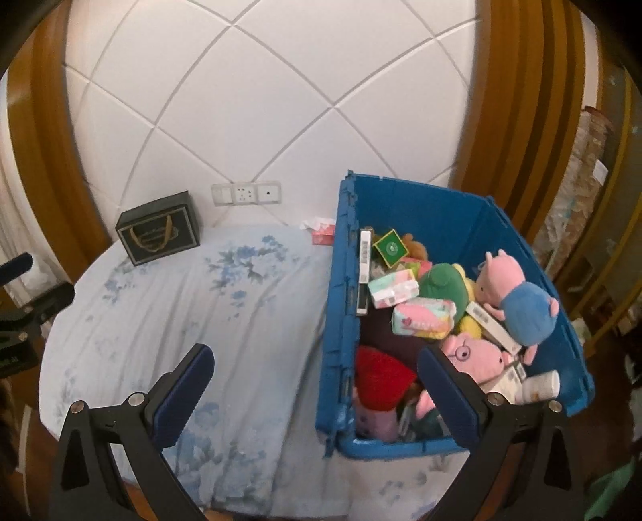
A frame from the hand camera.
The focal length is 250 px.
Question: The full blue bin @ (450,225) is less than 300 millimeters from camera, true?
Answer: nope

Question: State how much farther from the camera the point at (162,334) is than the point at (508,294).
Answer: 256 millimeters

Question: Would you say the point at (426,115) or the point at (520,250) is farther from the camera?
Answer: the point at (426,115)

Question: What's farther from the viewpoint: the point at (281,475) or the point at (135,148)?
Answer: the point at (135,148)

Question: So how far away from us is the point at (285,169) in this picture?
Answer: 763 millimeters

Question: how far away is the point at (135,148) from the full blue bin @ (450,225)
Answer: 1080 millimeters

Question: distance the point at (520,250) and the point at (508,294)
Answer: 177 millimeters

